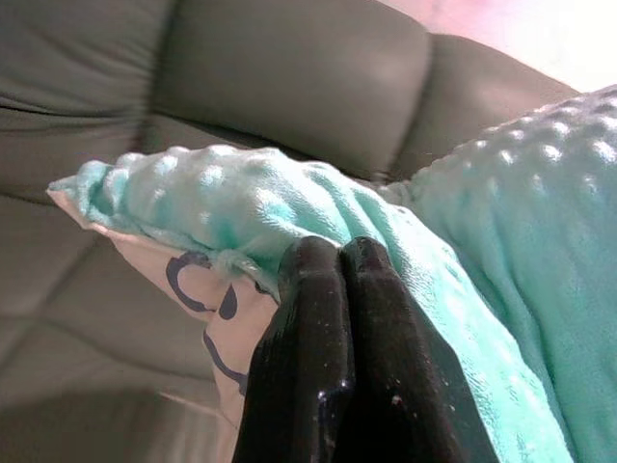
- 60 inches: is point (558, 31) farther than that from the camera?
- No.
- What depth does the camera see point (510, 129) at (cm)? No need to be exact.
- 22 centimeters from the camera.
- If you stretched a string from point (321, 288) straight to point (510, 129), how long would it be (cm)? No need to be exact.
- They're about 20 centimeters apart.
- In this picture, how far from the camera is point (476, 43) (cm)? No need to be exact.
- Close to 90 centimeters.
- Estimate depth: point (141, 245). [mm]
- 149 millimeters from the camera.
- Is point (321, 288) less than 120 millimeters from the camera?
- Yes.
